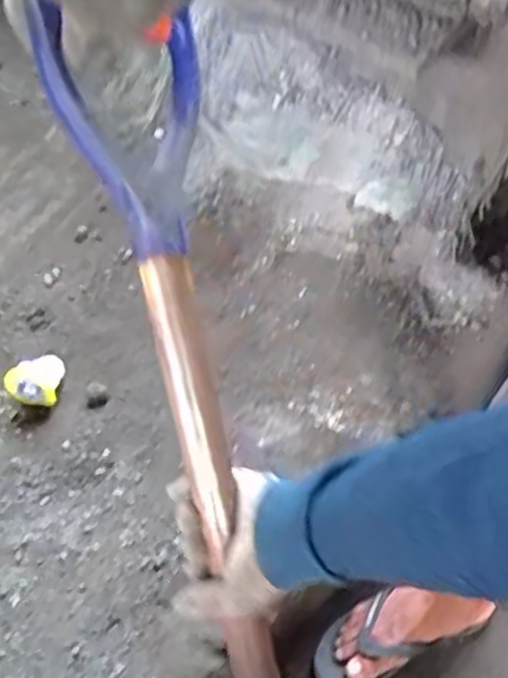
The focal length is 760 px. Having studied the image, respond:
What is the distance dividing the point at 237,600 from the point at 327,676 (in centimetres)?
46.9

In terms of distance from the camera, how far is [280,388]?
41.19 inches

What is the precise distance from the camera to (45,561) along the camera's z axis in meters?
0.911

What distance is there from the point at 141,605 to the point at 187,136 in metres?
0.522

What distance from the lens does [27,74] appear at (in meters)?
1.665

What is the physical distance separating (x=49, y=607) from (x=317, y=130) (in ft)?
2.658

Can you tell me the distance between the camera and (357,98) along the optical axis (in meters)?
1.217

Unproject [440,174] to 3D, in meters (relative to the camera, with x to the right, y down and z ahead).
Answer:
(0.269, -0.224, 1.149)

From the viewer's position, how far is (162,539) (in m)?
0.895

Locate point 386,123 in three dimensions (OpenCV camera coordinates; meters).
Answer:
(0.195, -0.301, 1.189)

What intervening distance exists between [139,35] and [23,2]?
2.92 inches

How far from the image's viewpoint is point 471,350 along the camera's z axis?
1113mm

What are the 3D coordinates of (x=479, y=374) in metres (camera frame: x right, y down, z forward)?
(0.326, 0.055, 1.097)

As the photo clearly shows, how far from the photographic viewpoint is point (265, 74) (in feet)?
4.306

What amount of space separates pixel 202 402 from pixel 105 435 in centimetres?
50.8

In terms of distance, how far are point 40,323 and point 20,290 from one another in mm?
80

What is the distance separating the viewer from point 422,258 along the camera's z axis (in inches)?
44.22

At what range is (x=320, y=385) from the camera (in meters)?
1.026
